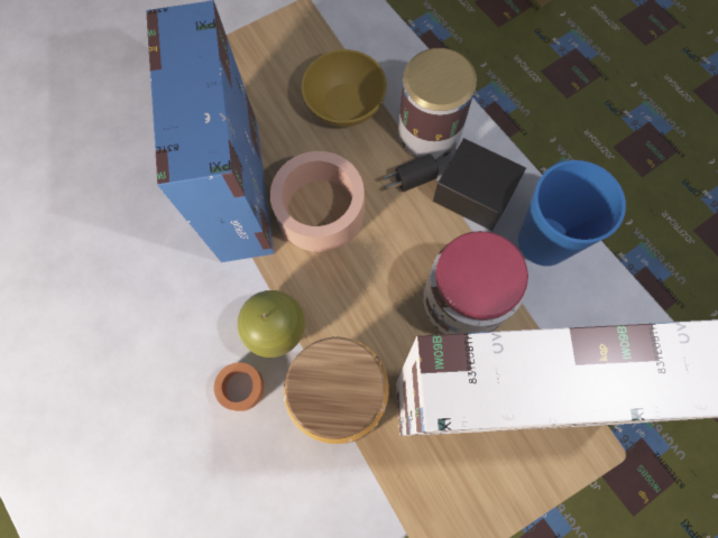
Comparing the can at (x=435, y=102) and the box at (x=206, y=132), the smaller distance from the camera belongs to the box.
Given the cup at (x=570, y=211) and the spot at (x=535, y=52), the farther one from the lens is the spot at (x=535, y=52).
Measured from the camera, the spot at (x=533, y=471) sits behind the spot at (x=370, y=369) by 4.1 inches.
